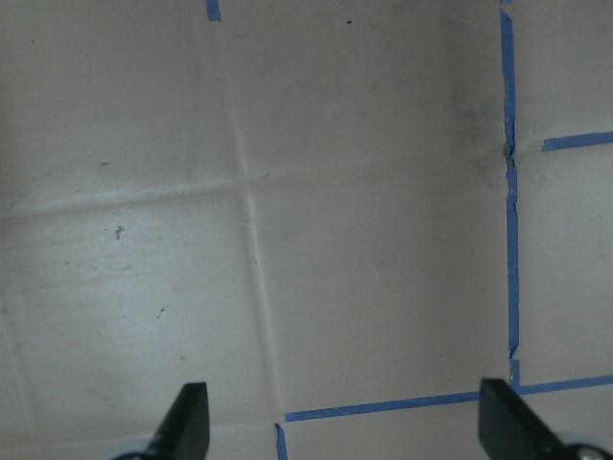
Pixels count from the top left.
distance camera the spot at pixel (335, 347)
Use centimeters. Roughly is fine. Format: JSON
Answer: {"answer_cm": 44}
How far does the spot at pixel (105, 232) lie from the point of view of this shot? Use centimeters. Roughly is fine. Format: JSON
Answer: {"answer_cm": 41}
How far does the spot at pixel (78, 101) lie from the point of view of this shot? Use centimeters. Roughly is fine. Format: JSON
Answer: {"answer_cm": 38}
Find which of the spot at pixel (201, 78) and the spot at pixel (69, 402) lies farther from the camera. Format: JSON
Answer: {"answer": "spot at pixel (69, 402)"}
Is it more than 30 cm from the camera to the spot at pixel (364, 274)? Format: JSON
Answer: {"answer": true}
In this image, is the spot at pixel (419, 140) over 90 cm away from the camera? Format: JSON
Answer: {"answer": false}
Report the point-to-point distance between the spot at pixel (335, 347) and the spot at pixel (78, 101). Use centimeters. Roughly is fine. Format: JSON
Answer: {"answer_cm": 32}
